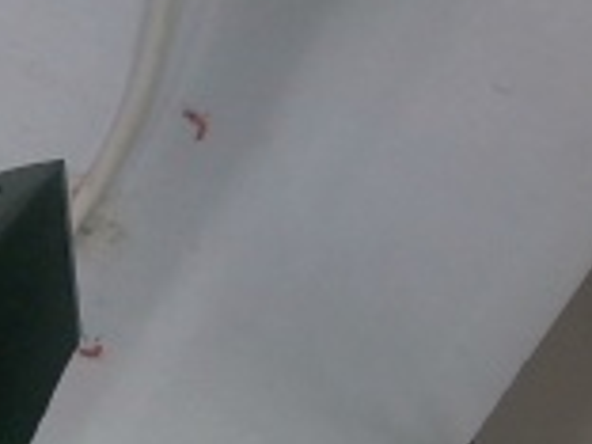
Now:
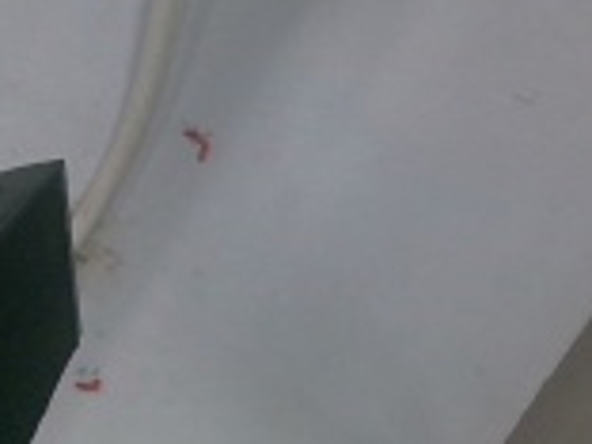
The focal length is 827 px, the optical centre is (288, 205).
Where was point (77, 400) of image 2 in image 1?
[79, 367]
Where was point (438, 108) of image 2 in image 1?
[422, 94]
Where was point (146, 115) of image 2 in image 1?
[149, 96]
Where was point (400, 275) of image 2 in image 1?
[386, 254]
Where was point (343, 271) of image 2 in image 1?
[332, 249]
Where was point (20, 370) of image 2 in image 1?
on the gripper
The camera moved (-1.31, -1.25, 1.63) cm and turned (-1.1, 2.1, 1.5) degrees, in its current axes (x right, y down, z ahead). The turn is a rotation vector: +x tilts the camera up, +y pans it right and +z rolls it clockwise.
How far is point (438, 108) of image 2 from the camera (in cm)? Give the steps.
Same point in image 1: (422, 94)
Lens distortion: small
Corrected for the turn = (422, 94) rotated by (1.1, -2.1, -1.5) degrees = (388, 75)
Shift in x = 388 − 438 = -50 px
Pixels from centre = 388 − 288 = 100 px
Depth = (focal length × move right − pixels from centre × move ahead) / shift = (827 × (-1.31) − 100 × 1.63) / (-50) = (-1083.37 − 163) / (-50) = -1246.37 / (-50) = 24.9 cm
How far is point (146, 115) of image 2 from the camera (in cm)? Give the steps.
Same point in image 1: (149, 96)
Lens distortion: small
Corrected for the turn = (149, 96) rotated by (1.1, -2.1, -1.5) degrees = (114, 83)
Shift in x = 114 − 146 = -32 px
Pixels from centre = 114 − 288 = -174 px
Depth = (focal length × move right − pixels from centre × move ahead) / shift = (827 × (-1.31) − (-174) × 1.63) / (-32) = (-1083.37 − (-283.62)) / (-32) = -799.75 / (-32) = 25.0 cm
